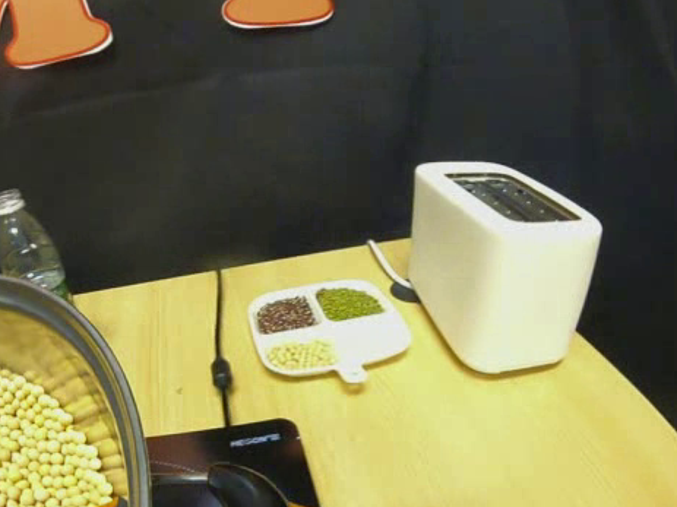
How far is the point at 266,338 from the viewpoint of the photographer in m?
0.44

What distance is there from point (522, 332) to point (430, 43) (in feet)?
1.57

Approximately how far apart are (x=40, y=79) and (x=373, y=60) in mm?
450

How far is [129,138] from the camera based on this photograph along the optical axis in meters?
0.57

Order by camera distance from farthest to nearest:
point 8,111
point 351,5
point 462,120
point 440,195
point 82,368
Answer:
point 462,120, point 351,5, point 8,111, point 440,195, point 82,368

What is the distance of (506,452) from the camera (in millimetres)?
309

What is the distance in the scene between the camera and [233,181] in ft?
2.13

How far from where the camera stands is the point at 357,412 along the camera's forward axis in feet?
1.18

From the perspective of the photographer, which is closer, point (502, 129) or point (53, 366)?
point (53, 366)

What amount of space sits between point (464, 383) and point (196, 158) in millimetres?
467

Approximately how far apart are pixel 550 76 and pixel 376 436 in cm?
68.1

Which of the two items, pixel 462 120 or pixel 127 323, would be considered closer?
pixel 127 323

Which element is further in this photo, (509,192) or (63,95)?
(63,95)

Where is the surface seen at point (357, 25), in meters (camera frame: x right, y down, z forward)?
(0.052, -0.353, 0.580)

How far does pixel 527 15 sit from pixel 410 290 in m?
0.54

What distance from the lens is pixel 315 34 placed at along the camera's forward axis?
1.894ft

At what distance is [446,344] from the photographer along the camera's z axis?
436 mm

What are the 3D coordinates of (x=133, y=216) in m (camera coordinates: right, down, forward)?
(-0.287, -0.064, 0.623)

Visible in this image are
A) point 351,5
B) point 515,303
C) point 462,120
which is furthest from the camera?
point 462,120

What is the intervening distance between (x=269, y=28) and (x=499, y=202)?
0.39 m

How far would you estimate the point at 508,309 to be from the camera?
0.35m

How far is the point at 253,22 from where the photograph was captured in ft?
1.79

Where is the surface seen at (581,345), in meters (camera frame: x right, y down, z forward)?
(0.255, 0.092, 0.423)
